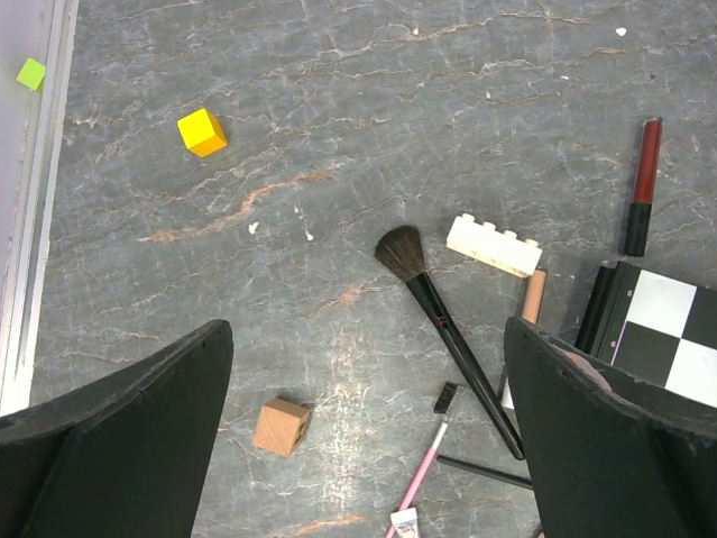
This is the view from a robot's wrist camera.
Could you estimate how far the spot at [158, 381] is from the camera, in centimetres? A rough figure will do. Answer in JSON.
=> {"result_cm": 10}
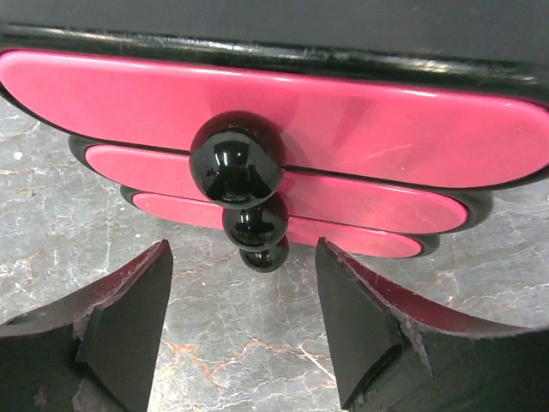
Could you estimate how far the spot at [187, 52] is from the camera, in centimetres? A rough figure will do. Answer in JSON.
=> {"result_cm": 9}
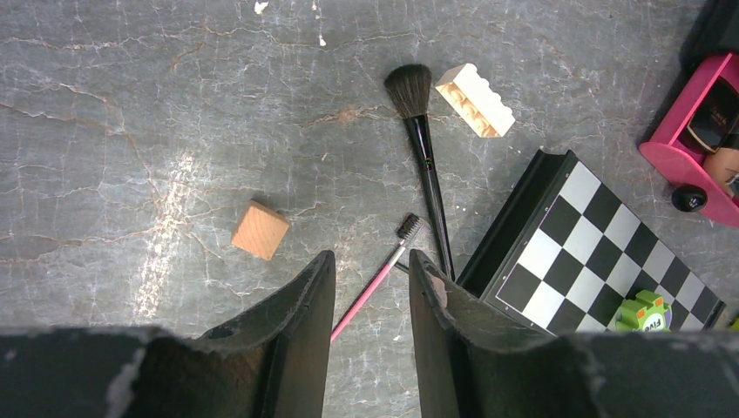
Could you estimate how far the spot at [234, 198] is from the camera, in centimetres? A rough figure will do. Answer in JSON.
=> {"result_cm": 28}
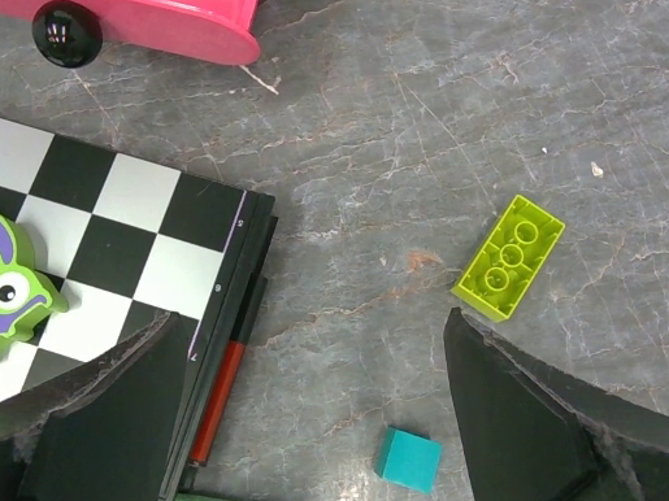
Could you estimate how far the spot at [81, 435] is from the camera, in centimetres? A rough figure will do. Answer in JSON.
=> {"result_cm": 8}
